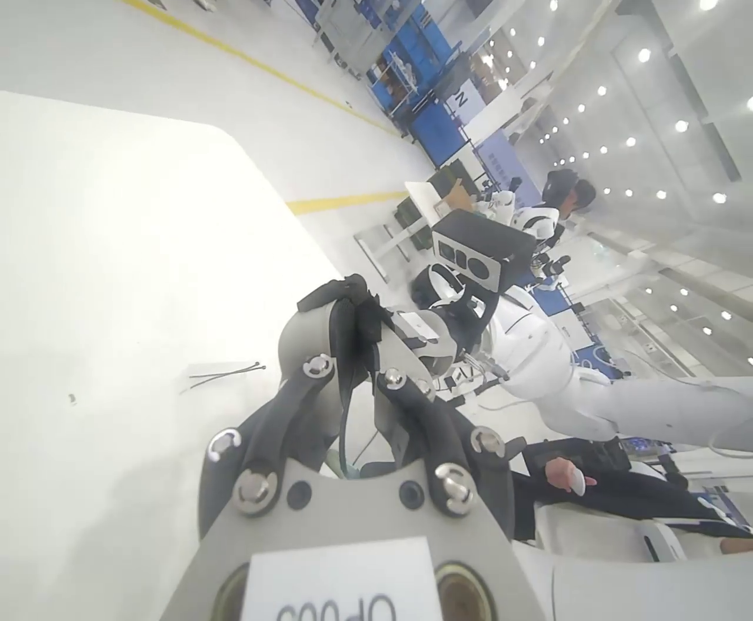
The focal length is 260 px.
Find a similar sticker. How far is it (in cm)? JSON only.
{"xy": [338, 581], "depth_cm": 4.8}
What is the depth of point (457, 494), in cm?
5.7
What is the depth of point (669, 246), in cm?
480.7
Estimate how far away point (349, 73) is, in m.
4.550
